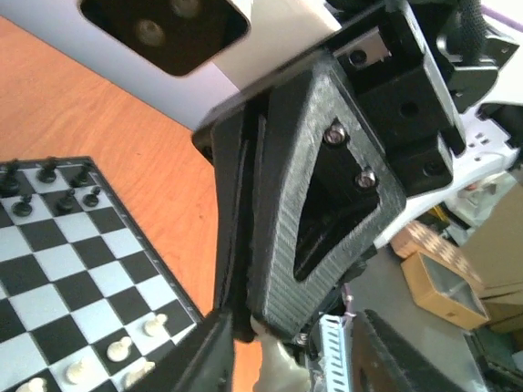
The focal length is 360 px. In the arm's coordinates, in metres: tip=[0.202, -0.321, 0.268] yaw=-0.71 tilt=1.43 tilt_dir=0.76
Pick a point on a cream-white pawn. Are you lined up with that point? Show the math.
Cream-white pawn: at (282, 383)
Spot straight below the gripper: (293, 333)
Error right in the picture ≈ 0.004 m
Error up in the picture ≈ -0.007 m
Picture right, in the arm's axes = (cos(yaw), sin(yaw)) = (cos(-0.71), sin(-0.71)) = (0.758, -0.652)
Picture up, in the arm's axes = (-sin(yaw), cos(yaw)) = (0.652, 0.758)
Move = error right * picture right + error up * picture up = 0.004 * (0.758, -0.652) + (-0.007) * (0.652, 0.758) = (-0.002, -0.008) m
Goal = tip + move = (0.202, -0.321) + (-0.002, -0.008) = (0.200, -0.329) m
Distance to move = sqrt((-0.002)^2 + (-0.008)^2) = 0.008 m
Lined up (within 0.02 m)? 0.008 < 0.02, so yes
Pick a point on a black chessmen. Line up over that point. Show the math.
Black chessmen: at (21, 208)
Spot straight below the gripper: (293, 333)
Error right in the picture ≈ -0.140 m
Error up in the picture ≈ 0.200 m
Picture right, in the arm's axes = (cos(yaw), sin(yaw)) = (cos(-0.71), sin(-0.71)) = (0.758, -0.652)
Picture up, in the arm's axes = (-sin(yaw), cos(yaw)) = (0.652, 0.758)
Move = error right * picture right + error up * picture up = -0.140 * (0.758, -0.652) + 0.200 * (0.652, 0.758) = (0.024, 0.243) m
Goal = tip + move = (0.202, -0.321) + (0.024, 0.243) = (0.226, -0.078) m
Distance to move = sqrt(0.024^2 + 0.243^2) = 0.244 m
Already lined up (within 0.02 m)? 0.244 >= 0.02, so no
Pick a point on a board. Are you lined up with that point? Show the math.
Board: at (84, 278)
Spot straight below the gripper: (293, 333)
Error right in the picture ≈ -0.062 m
Error up in the picture ≈ 0.164 m
Picture right, in the arm's axes = (cos(yaw), sin(yaw)) = (cos(-0.71), sin(-0.71)) = (0.758, -0.652)
Picture up, in the arm's axes = (-sin(yaw), cos(yaw)) = (0.652, 0.758)
Move = error right * picture right + error up * picture up = -0.062 * (0.758, -0.652) + 0.164 * (0.652, 0.758) = (0.060, 0.165) m
Goal = tip + move = (0.202, -0.321) + (0.060, 0.165) = (0.262, -0.156) m
Distance to move = sqrt(0.060^2 + 0.165^2) = 0.176 m
Lined up (within 0.02 m)? 0.176 >= 0.02, so no
